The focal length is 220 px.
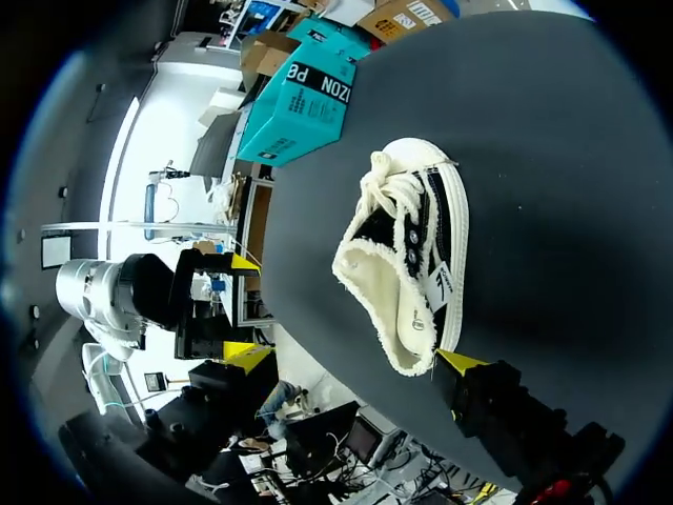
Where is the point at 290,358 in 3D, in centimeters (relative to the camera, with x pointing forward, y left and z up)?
(233.5, 69.3, -103.9)

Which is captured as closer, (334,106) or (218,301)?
(334,106)

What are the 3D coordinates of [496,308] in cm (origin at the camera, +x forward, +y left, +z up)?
(18.2, -14.4, -4.0)

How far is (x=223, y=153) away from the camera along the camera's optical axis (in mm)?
2121

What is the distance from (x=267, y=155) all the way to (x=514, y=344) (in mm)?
646

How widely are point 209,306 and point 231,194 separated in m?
2.143

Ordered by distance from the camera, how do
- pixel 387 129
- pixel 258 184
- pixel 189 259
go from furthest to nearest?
pixel 258 184 → pixel 387 129 → pixel 189 259

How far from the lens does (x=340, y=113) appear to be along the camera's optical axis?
37.2 cm

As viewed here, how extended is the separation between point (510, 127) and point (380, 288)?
23.6 centimetres

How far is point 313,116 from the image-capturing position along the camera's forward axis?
0.341 meters

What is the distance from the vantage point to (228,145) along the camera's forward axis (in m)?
2.127

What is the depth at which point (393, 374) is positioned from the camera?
0.900ft

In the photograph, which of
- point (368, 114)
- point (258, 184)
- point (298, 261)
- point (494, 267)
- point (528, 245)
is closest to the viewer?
point (528, 245)

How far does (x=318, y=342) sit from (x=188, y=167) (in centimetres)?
299.1

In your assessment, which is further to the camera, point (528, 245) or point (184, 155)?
point (184, 155)

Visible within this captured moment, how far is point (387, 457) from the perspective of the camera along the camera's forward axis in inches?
35.62

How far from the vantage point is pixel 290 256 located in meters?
0.522

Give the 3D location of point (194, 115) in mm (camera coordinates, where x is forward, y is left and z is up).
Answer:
(1767, 2005, 1949)

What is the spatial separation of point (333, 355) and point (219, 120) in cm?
308.8

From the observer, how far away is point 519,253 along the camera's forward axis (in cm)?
16.5

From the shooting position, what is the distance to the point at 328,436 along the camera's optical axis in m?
1.069

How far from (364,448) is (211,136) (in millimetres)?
3361
